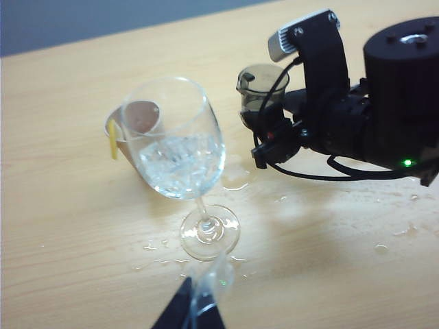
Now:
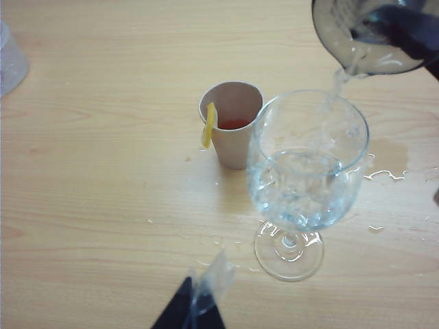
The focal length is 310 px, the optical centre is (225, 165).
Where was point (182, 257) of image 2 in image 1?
[115, 267]
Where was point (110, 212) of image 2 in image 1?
[40, 246]
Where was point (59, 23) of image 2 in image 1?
out of view
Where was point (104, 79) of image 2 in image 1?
[21, 131]
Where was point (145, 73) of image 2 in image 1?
[60, 117]
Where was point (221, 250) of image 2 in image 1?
[151, 251]
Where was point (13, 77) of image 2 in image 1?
out of view
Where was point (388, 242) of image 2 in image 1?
[290, 206]
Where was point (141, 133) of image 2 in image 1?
[63, 169]
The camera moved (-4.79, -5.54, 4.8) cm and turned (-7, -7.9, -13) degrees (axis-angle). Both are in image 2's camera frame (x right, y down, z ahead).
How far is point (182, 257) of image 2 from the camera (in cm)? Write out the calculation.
In image 1: (115, 267)
Lens distortion: small
With the camera's turn undone = (115, 267) rotated by (7, 7.9, 13) degrees = (149, 203)
Disparity in y = 203 − 257 = -54 px
Pixels from centre = 203 − 165 = 38 px
Depth = (focal length × move down − pixels from centre × move ahead) ÷ disparity = (310 × (-5.54) − 38 × 4.8) ÷ (-54) = (-1717.4 − 182.4) ÷ (-54) = -1899.8 ÷ (-54) = 35.2 cm
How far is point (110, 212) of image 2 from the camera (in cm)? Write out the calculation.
In image 1: (40, 246)
Lens distortion: small
With the camera's turn undone = (40, 246) rotated by (7, 7.9, 13) degrees = (88, 168)
Disparity in y = 168 − 212 = -44 px
Pixels from centre = 168 − 165 = 3 px
Depth = (focal length × move down − pixels from centre × move ahead) ÷ disparity = (310 × (-5.54) − 3 × 4.8) ÷ (-44) = (-1717.4 − 14.4) ÷ (-44) = -1731.8 ÷ (-44) = 39.4 cm
